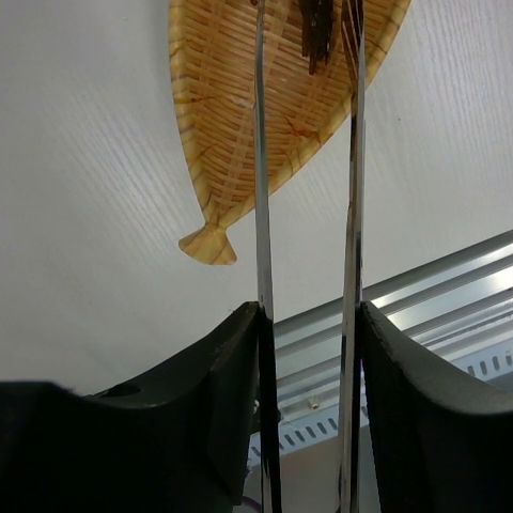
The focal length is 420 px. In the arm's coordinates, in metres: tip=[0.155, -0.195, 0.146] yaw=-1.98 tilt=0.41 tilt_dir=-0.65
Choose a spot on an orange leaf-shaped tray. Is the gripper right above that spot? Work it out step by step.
Orange leaf-shaped tray: at (212, 32)
Where the gripper would land: (288, 190)
Gap right in the picture ≈ -0.037 m
Gap up in the picture ≈ 0.092 m
Picture right, in the arm's axes = (cos(yaw), sin(yaw)) = (cos(-1.98), sin(-1.98)) = (-0.398, -0.917)
Picture up, in the arm's axes = (-sin(yaw), cos(yaw)) = (0.917, -0.398)
Move = gap right * picture right + gap up * picture up = -0.037 * (-0.398, -0.917) + 0.092 * (0.917, -0.398) = (0.099, -0.003) m
Target = tip + move = (0.155, -0.195) + (0.099, -0.003) = (0.254, -0.198) m
Length of the move = sqrt(0.099^2 + (-0.003)^2) = 0.099 m
Lined up (within 0.02 m)? 0.099 >= 0.02, so no
